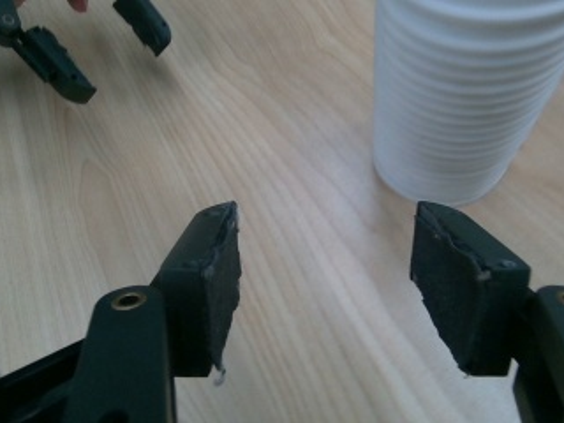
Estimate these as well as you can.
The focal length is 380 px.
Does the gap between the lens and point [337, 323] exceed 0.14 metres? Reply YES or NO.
YES.
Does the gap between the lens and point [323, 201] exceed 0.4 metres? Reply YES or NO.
NO.
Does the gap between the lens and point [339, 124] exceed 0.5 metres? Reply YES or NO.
NO.
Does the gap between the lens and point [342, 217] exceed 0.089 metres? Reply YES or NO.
YES.
